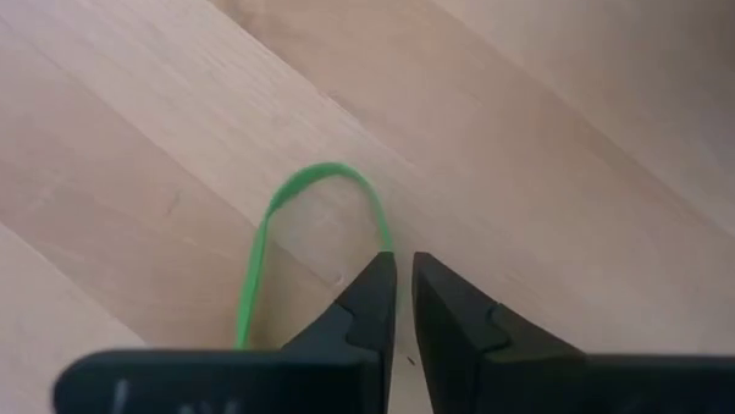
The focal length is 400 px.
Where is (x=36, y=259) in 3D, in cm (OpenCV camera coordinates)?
(-9.7, 1.5, 11.4)

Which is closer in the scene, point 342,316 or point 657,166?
point 342,316

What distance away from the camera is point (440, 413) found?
0.278 feet

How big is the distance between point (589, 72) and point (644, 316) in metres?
0.08

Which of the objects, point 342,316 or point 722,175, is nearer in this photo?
point 342,316

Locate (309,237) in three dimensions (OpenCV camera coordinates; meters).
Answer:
(-0.018, 0.009, 0.120)

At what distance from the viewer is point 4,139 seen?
0.12 m

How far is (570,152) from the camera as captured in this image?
0.13 meters

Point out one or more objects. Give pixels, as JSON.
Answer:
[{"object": "green band", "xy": [276, 236]}]

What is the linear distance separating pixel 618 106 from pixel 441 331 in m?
0.10

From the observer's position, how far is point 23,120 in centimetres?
11.9

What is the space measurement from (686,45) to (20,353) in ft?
0.75

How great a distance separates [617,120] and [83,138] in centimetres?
16.9

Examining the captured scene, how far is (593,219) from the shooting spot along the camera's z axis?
0.412ft

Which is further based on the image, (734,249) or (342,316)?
(734,249)

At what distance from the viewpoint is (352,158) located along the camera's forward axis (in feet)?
0.40

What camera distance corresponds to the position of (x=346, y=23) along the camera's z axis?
0.13m

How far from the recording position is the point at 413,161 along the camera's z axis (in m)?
0.12
